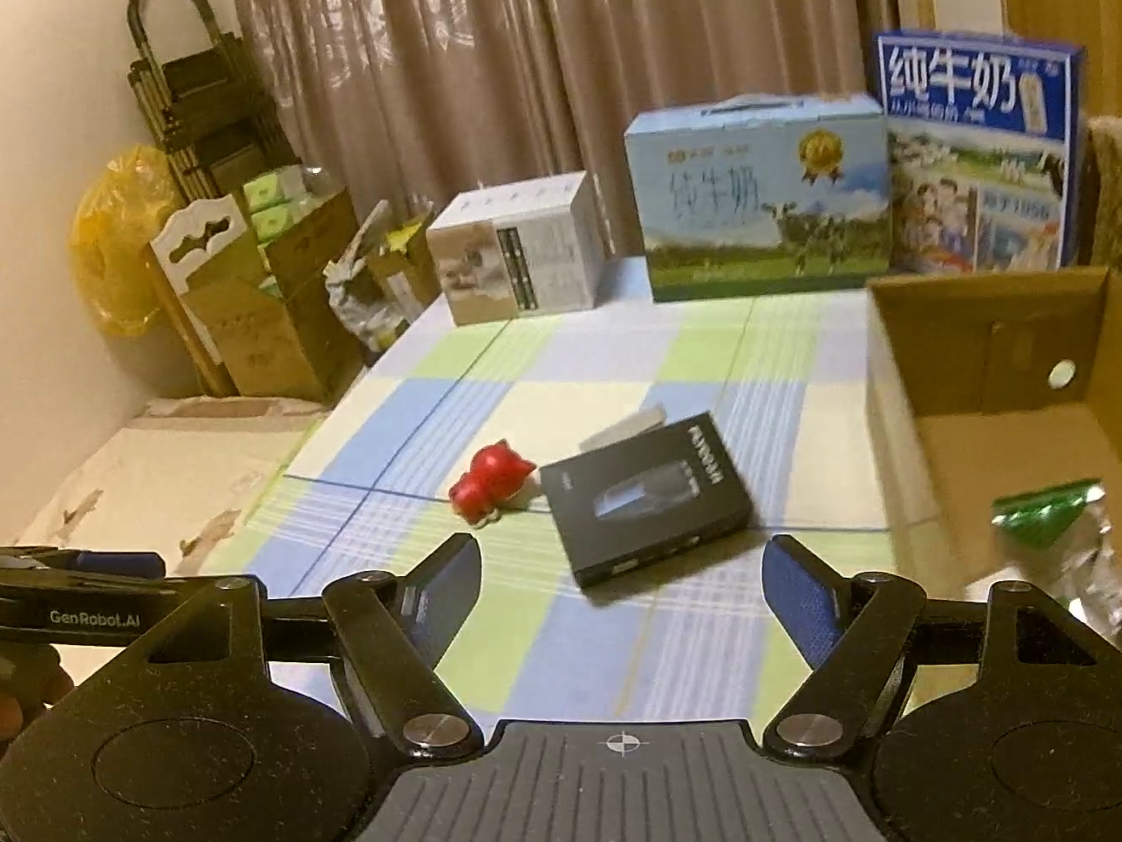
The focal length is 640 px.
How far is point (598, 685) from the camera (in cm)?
35.4
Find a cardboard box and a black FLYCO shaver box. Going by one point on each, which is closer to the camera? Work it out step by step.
Cardboard box: at (758, 194), depth ≈ 62.9 cm
Black FLYCO shaver box: at (635, 502), depth ≈ 40.7 cm
Compare the depths: 40.7 < 62.9
Closer to the camera: black FLYCO shaver box
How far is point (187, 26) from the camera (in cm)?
142.9
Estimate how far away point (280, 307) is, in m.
1.173
